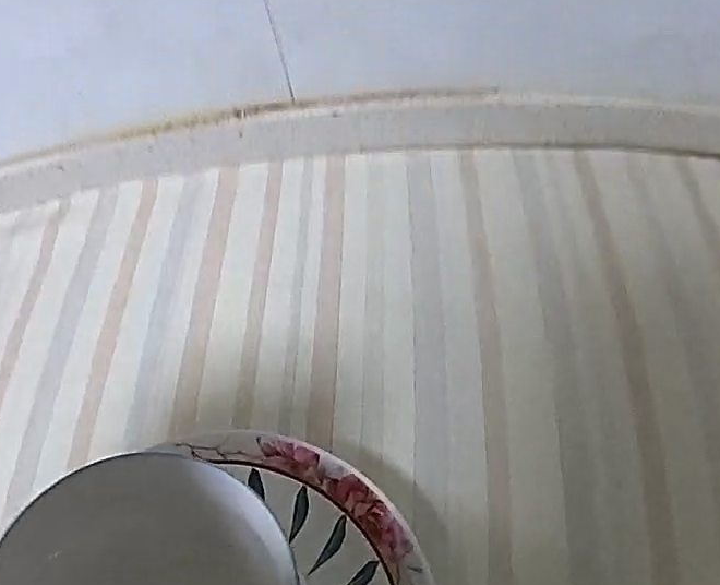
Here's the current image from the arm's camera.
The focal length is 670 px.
distance camera the spot at (95, 557) The spot at (95, 557) sits 21.4 cm from the camera.
Identify the one closer to the camera: the spot at (459, 559) or the spot at (382, 127). When the spot at (459, 559) and the spot at (382, 127) are compared by distance to the camera, the closer is the spot at (459, 559).
Would the spot at (642, 143) be farther from the viewpoint than the spot at (463, 566)? Yes or no? Yes.
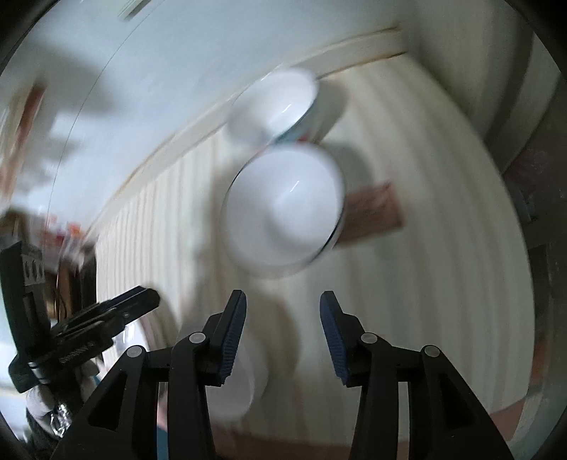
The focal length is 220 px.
distance camera the spot at (169, 159) The spot at (169, 159) sits 35.4 cm from the camera.
Identify the one closer to the camera: the spot at (101, 289) or the spot at (290, 317). When the spot at (101, 289) and the spot at (290, 317) are compared by distance to the camera, the closer is the spot at (290, 317).
Would the spot at (386, 363) be farther from the viewpoint than the spot at (439, 305)? Yes or no? No.
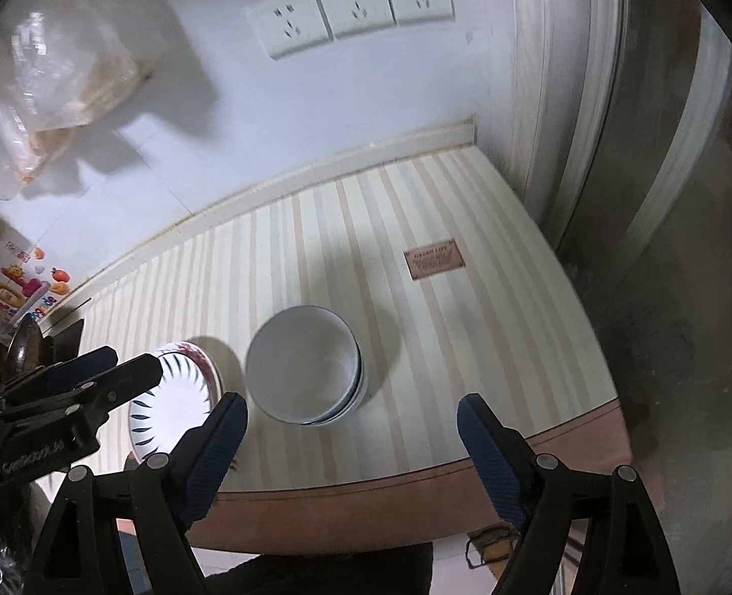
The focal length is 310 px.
distance camera the spot at (571, 151) The spot at (571, 151) sits 33.3 cm from the camera.
Identify the one closer to the camera: the spot at (505, 512) or the spot at (164, 85). When the spot at (505, 512) and the spot at (164, 85) are compared by distance to the camera, the closer is the spot at (505, 512).
Would the spot at (173, 458) be farther from the viewpoint than the spot at (352, 513)? Yes or no? No.
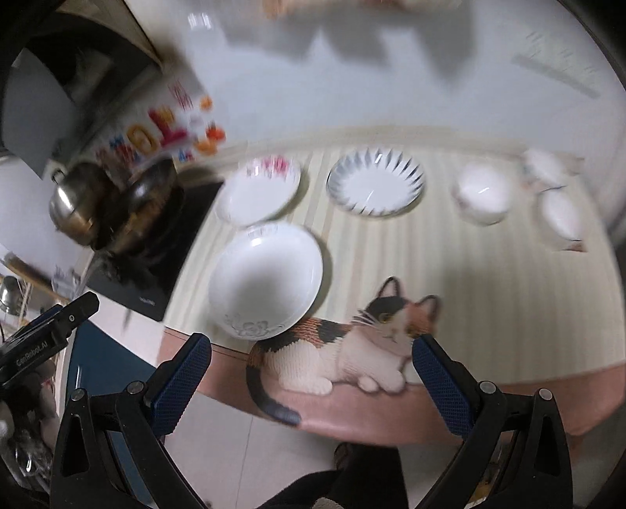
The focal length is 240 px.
distance camera the spot at (286, 194) The spot at (286, 194) sits 46.3 cm from the camera.
Identify the one closer to the camera: the spot at (417, 230) or the spot at (454, 370). When the spot at (417, 230) and the spot at (454, 370) are compared by distance to the camera, the closer is the spot at (454, 370).
Would the spot at (230, 163) be farther from the viewpoint than the spot at (481, 103)? Yes or no? Yes.
